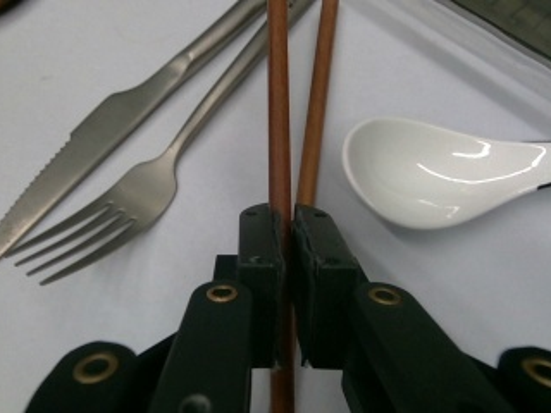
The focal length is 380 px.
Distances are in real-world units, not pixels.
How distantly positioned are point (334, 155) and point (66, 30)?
14.4 cm

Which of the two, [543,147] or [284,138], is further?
[543,147]

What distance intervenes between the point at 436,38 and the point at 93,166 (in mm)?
159

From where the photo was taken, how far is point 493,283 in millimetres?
133

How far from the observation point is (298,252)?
89 mm

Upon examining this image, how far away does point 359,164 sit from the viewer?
13.0 centimetres

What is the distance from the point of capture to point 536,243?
138 millimetres

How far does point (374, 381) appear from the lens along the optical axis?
0.063 m

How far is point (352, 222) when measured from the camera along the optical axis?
5.45 inches

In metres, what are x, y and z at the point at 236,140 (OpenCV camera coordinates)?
(-0.016, -0.027, 0.150)

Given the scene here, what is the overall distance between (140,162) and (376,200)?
9.1 centimetres

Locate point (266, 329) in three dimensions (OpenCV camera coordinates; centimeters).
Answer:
(-0.2, 2.5, 7.5)

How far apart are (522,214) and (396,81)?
0.233 ft

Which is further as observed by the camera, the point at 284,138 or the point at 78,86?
the point at 78,86

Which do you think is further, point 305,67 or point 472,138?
point 305,67

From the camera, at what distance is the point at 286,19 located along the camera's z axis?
134 millimetres

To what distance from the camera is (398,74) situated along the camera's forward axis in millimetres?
166

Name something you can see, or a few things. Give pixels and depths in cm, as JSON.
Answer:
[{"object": "brown chopstick", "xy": [278, 104], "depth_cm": 11.3}]
